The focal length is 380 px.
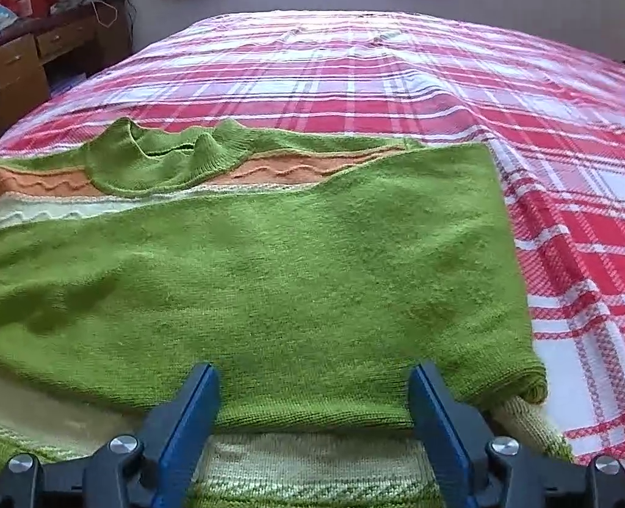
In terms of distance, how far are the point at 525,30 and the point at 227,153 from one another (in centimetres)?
211.9

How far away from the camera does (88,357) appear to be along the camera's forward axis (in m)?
0.121

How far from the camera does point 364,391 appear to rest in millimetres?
112

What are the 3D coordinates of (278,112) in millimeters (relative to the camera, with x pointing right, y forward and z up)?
(-30, 314, 125)

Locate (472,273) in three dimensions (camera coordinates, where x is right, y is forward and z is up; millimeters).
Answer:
(60, 133, -7)

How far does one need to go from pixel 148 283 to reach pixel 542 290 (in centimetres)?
17.9

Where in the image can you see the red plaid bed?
(611, 218)

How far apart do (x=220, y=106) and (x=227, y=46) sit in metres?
0.344

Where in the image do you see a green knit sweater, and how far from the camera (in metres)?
[247,267], 0.156 metres

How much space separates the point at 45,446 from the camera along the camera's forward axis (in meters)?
0.096

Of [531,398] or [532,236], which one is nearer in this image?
[531,398]

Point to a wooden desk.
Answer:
(21,67)

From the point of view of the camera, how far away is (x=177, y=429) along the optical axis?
7.9 centimetres

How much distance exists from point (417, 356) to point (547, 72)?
629 millimetres

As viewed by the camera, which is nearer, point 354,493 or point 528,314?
point 354,493

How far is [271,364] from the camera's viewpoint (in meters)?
0.119

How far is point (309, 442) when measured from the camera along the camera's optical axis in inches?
4.09

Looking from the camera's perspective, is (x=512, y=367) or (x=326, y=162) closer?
(x=512, y=367)

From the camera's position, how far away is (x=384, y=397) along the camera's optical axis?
0.110 meters

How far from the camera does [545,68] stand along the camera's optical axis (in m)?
0.529
